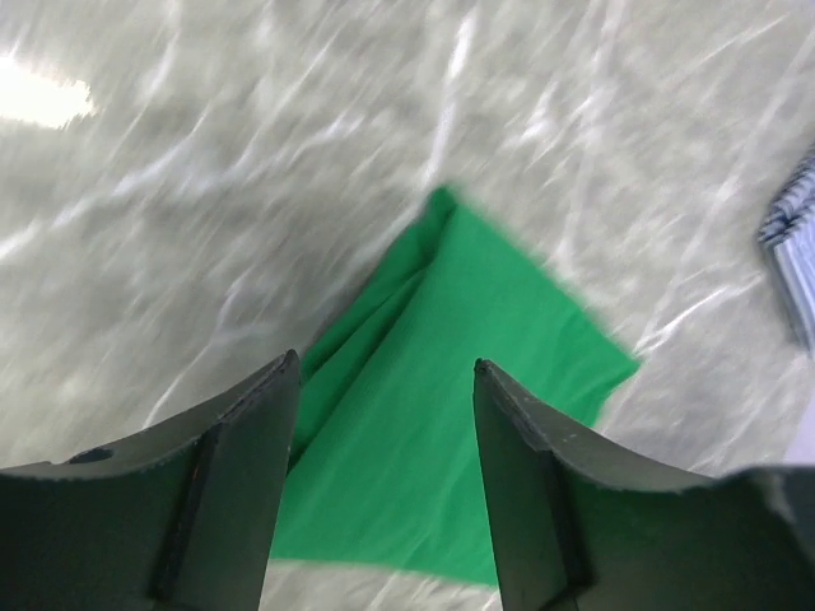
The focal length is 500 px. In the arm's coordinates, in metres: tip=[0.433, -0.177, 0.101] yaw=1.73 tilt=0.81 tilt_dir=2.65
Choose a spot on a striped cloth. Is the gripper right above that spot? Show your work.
Striped cloth: pixel (787, 229)
Going straight down, the gripper lands at: (283, 301)
Offset right in the picture ≈ 0.442 m
Offset up in the picture ≈ 0.014 m
Picture right, in the arm's axes = (cos(yaw), sin(yaw)) = (cos(1.73), sin(1.73)) = (-0.159, 0.987)
Picture up, in the arm's axes = (-sin(yaw), cos(yaw)) = (-0.987, -0.159)
Move = offset right × picture right + offset up × picture up = 0.442 × (-0.159, 0.987) + 0.014 × (-0.987, -0.159) = (-0.084, 0.434) m
New position = tip + move = (0.433, -0.177) + (-0.084, 0.434) = (0.349, 0.257) m
Length of the move = √((-0.084)² + 0.434²) = 0.442 m
Lined up (within 0.02 m)? 0.442 ≥ 0.02, so no
